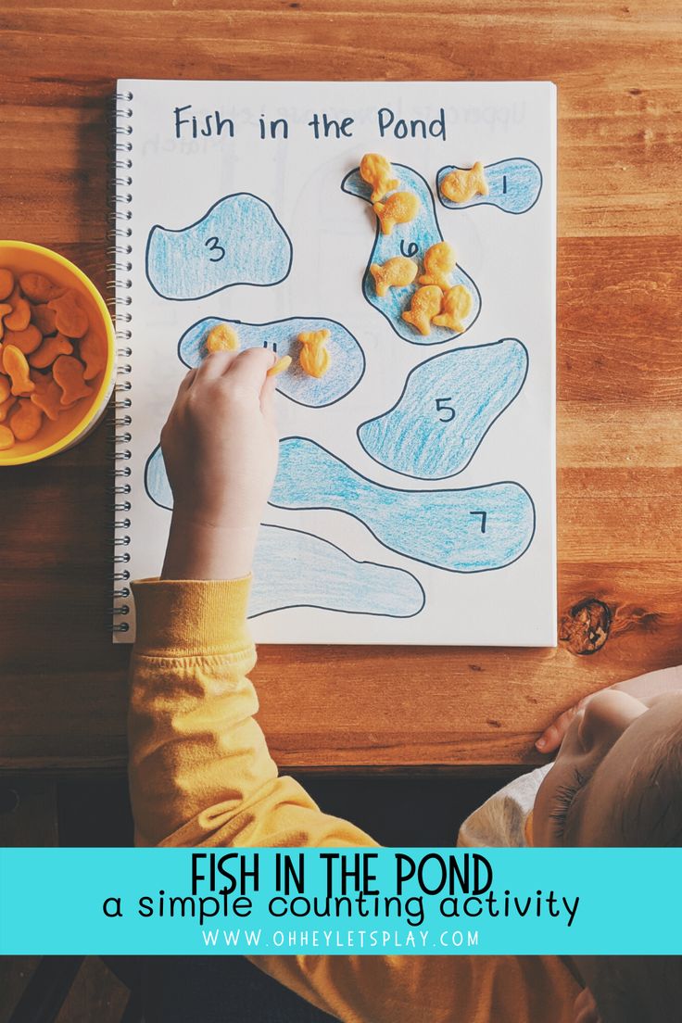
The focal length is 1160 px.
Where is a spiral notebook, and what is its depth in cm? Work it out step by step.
Location: (385, 325)
Edge pixels: (284, 84), (435, 640)
Apparent size = √((435 - 284)² + (640 - 84)²) = 576 px
Real size ≈ 28.8 cm
Depth = focal length · real size / apparent size = 1160 · 28.8 / 576 = 58.0 cm
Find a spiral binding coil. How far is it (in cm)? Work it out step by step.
Location: (122, 337)
Edge pixels: (119, 628), (122, 92)
Apparent size = √((122 - 119)² + (628 - 92)²) = 536 px
Real size ≈ 26.7 cm
Depth = focal length · real size / apparent size = 1160 · 26.7 / 536 = 57.8 cm
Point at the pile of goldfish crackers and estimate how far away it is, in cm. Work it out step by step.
Location: (434, 258)
Edge pixels: (385, 157), (437, 324)
Apparent size = √((437 - 385)² + (324 - 157)²) = 175 px
Real size ≈ 8.8 cm
Depth = focal length · real size / apparent size = 1160 · 8.8 / 175 = 58.3 cm
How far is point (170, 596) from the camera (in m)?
0.53
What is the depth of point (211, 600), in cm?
52.8
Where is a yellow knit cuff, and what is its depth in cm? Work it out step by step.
Location: (191, 616)
Edge pixels: (136, 618), (246, 615)
Apparent size = √((246 - 136)² + (618 - 615)²) = 110 px
Real size ≈ 5.0 cm
Depth = focal length · real size / apparent size = 1160 · 5.0 / 110 = 52.7 cm
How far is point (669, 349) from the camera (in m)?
0.58
